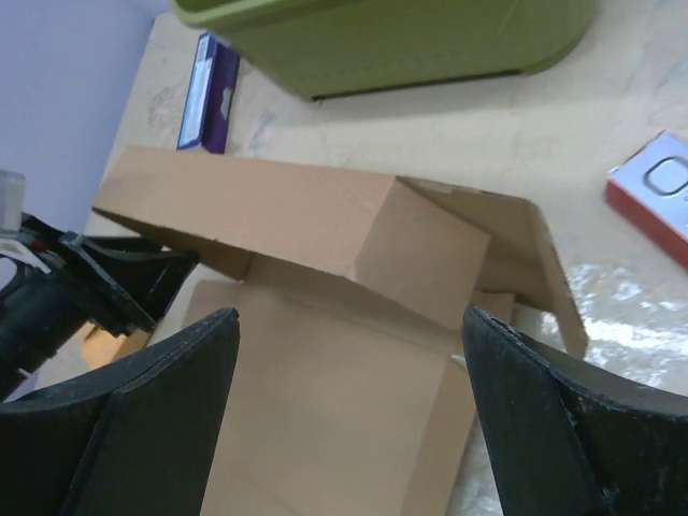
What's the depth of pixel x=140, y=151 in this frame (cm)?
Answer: 33.0 centimeters
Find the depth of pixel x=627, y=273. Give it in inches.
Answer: 12.0 inches
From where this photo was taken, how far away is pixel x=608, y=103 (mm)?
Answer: 339 millimeters
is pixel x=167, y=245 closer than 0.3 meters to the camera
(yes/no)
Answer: no
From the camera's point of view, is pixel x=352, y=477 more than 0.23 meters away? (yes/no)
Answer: yes
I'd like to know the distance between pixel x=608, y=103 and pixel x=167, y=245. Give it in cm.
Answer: 41.0 centimeters
